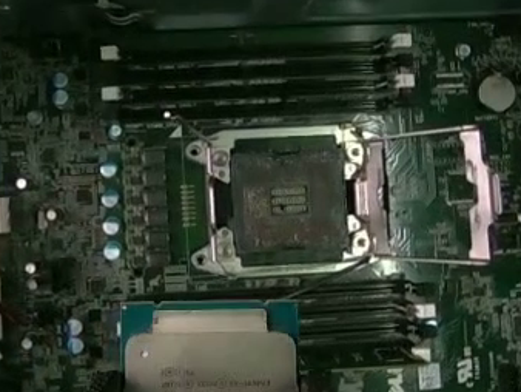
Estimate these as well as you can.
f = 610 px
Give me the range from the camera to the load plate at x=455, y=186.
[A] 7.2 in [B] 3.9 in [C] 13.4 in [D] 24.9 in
C
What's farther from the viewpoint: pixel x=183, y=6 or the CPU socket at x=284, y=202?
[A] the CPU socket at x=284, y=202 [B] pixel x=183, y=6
A
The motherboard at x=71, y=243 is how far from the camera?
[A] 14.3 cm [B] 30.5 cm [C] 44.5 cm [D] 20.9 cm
B
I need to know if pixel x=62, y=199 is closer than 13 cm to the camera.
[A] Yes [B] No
B
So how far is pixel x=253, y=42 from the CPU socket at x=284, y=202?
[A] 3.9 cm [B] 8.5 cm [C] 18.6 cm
B
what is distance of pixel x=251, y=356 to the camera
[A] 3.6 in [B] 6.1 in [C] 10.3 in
B
